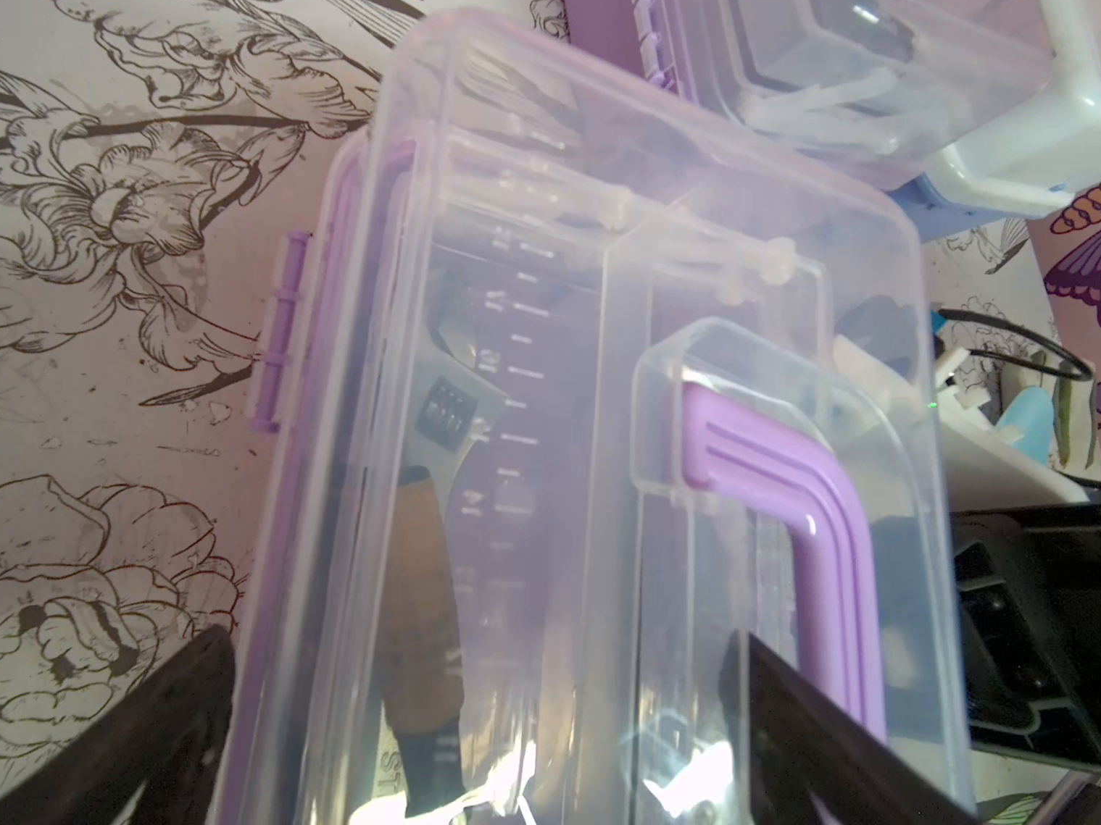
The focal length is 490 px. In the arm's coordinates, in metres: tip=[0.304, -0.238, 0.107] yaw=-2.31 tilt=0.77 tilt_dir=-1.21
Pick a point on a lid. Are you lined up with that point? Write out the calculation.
Lid: pixel (861, 56)
Going straight down, the gripper lands at: (375, 574)
Offset right in the image ≈ 0.138 m
Offset up in the image ≈ 0.166 m
Image right, in the arm's axes = (cos(yaw), sin(yaw)) = (cos(-2.31), sin(-2.31)) = (-0.674, -0.739)
Image up, in the arm's axes = (-sin(yaw), cos(yaw)) = (0.739, -0.674)
Move = offset right · image right + offset up · image up = 0.138 · (-0.674, -0.739) + 0.166 · (0.739, -0.674) = (0.030, -0.214) m
Target = tip + move = (0.304, -0.238) + (0.030, -0.214) = (0.334, -0.452) m
Distance to move = √(0.030² + (-0.214)²) = 0.216 m
Lined up (within 0.02 m)? 0.216 ≥ 0.02, so no
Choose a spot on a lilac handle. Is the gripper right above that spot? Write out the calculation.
Lilac handle: pixel (750, 458)
Going straight down, the gripper lands at: (375, 574)
Offset right in the image ≈ 0.057 m
Offset up in the image ≈ 0.036 m
Image right, in the arm's axes = (cos(yaw), sin(yaw)) = (cos(-2.31), sin(-2.31)) = (-0.674, -0.739)
Image up, in the arm's axes = (-sin(yaw), cos(yaw)) = (0.739, -0.674)
Move = offset right · image right + offset up · image up = 0.057 · (-0.674, -0.739) + 0.036 · (0.739, -0.674) = (-0.012, -0.066) m
Target = tip + move = (0.304, -0.238) + (-0.012, -0.066) = (0.292, -0.304) m
Distance to move = √((-0.012)² + (-0.066)²) = 0.067 m
Lined up (within 0.02 m)? 0.067 ≥ 0.02, so no
